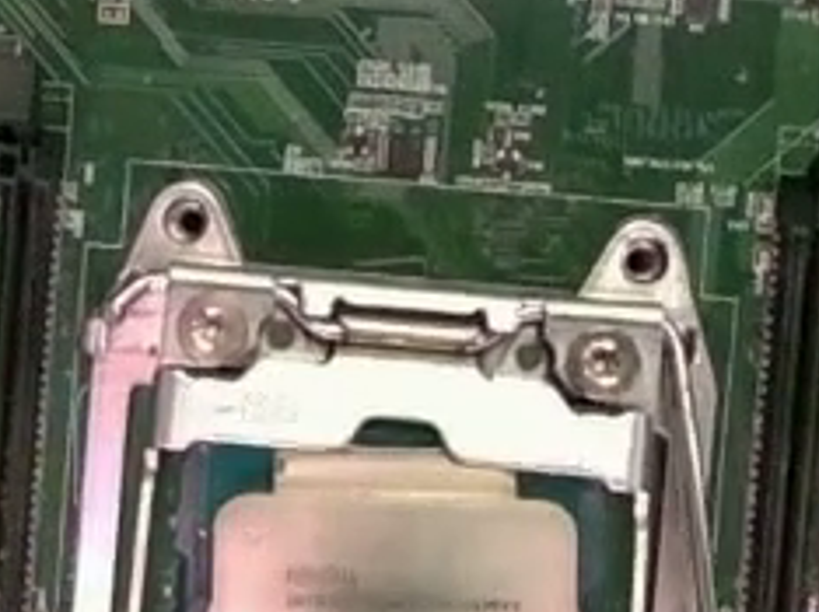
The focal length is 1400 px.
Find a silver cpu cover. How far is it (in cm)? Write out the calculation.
Location: (393, 592)
Edge pixels: (74, 552), (713, 604)
Size in pixels = sqrt((713 - 74)^2 + (604 - 552)^2) = 641 px
Actual size: about 7.7 cm
Distance from the camera = focal length * actual size / size in pixels = 1400 * 7.7 / 641 = 16.8 cm
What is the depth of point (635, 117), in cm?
16.9
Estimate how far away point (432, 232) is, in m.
0.17
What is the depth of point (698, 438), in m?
0.17
